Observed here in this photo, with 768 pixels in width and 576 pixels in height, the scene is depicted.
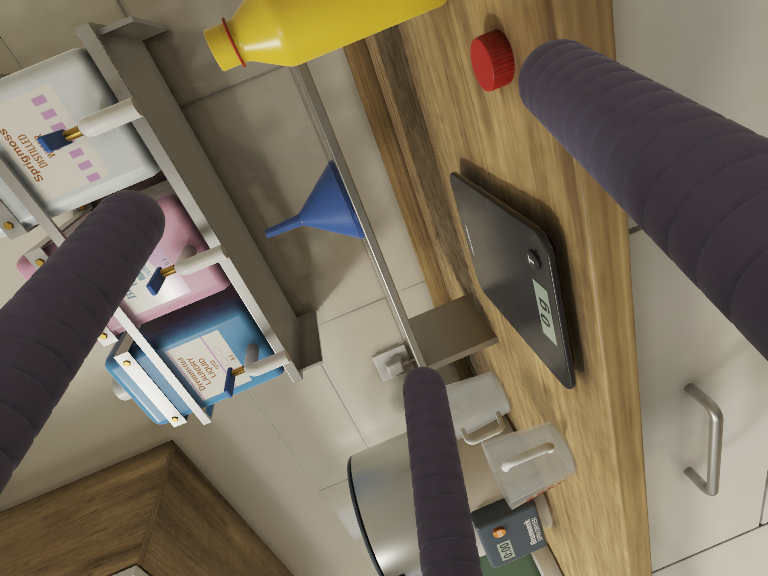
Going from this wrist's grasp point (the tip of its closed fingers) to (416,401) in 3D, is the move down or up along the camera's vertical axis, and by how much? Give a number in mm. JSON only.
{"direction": "down", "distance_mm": 56}

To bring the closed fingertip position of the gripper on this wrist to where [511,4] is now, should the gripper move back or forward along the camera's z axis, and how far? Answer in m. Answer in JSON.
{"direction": "forward", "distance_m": 0.130}

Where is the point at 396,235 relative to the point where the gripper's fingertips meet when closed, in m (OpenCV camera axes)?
(0.031, -0.097, 0.803)

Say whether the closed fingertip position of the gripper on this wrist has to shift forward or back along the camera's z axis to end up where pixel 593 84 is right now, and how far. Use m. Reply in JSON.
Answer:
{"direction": "back", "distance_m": 0.063}

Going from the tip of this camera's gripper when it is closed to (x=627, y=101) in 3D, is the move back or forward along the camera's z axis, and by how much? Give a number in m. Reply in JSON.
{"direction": "back", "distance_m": 0.071}

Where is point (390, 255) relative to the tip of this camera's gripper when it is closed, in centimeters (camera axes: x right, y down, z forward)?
(1.9, -5.6, 82.1)

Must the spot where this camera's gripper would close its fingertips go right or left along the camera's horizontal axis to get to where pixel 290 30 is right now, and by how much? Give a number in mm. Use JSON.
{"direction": "left", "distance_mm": 63}

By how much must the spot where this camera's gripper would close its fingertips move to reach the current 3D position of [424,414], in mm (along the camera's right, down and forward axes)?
(19, 59, 15)

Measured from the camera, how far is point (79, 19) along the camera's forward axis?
2.218 ft

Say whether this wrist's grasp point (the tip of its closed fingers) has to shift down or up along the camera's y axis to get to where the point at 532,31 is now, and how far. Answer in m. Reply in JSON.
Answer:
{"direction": "up", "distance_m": 0.136}

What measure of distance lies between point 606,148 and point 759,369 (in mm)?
539

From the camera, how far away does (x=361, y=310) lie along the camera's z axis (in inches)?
39.78

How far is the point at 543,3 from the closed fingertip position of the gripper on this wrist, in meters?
0.193

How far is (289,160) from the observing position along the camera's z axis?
2.724 ft

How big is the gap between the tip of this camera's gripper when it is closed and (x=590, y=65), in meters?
0.077

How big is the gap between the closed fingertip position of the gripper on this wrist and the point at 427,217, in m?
0.750

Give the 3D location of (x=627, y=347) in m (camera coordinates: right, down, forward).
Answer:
(0.192, 0.047, 0.349)

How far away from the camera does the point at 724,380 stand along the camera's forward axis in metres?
0.457

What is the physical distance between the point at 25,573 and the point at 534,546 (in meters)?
1.001

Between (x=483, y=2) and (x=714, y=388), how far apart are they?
435 mm
